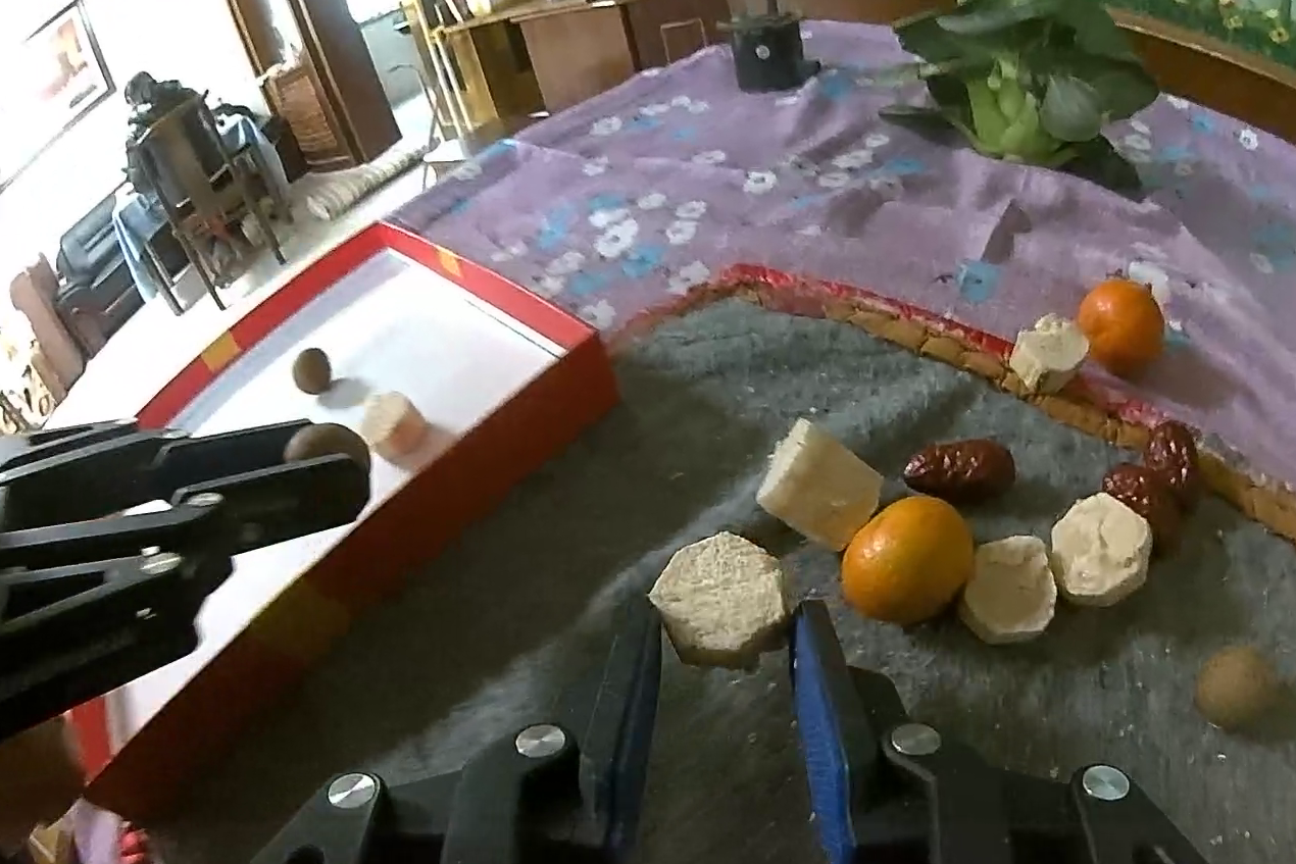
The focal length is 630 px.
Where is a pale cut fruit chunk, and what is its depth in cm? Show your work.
Pixel: (817, 490)
Opposite edges: (790, 525), (848, 449)
Apparent size = √((848 - 790)² + (525 - 449)²) = 96 px
Real size ≈ 2.5 cm
Distance from the camera = focal length · real size / apparent size = 630 · 2.5 / 96 = 16.4 cm
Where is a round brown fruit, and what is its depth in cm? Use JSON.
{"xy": [325, 439], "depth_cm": 14.7}
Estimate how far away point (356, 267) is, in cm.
34.5
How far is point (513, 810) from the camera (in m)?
0.06
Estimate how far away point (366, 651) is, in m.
0.17
